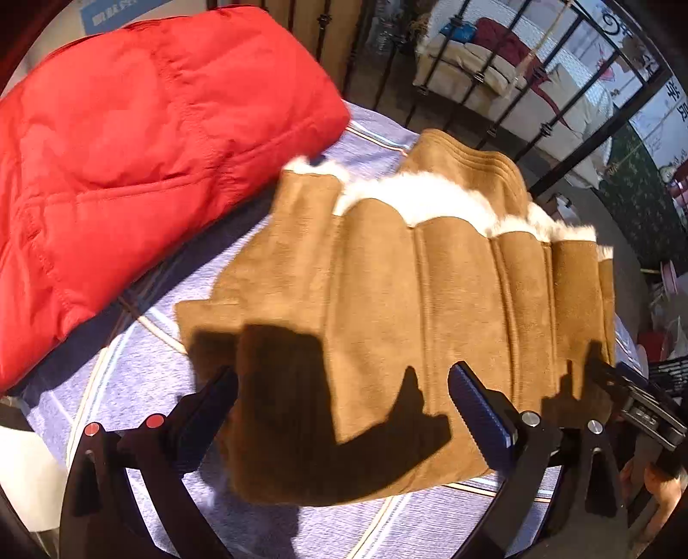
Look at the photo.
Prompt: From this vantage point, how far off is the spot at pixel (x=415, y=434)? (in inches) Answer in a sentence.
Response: The estimated depth of the spot at pixel (x=415, y=434) from the camera is 5.8 inches.

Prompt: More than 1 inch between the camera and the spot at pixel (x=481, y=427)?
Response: Yep

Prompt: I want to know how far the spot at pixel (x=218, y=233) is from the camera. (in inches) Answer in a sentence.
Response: From the viewpoint of this photo, the spot at pixel (x=218, y=233) is 10.1 inches away.

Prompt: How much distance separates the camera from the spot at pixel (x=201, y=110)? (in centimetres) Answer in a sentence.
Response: The camera is separated from the spot at pixel (x=201, y=110) by 13.9 centimetres.

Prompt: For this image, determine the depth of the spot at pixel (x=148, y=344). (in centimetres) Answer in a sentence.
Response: The distance between the lens and the spot at pixel (x=148, y=344) is 20.7 centimetres.

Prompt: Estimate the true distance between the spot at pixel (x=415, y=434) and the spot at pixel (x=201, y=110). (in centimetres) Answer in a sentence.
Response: A string stretched from the spot at pixel (x=415, y=434) to the spot at pixel (x=201, y=110) would measure 27.0 centimetres.

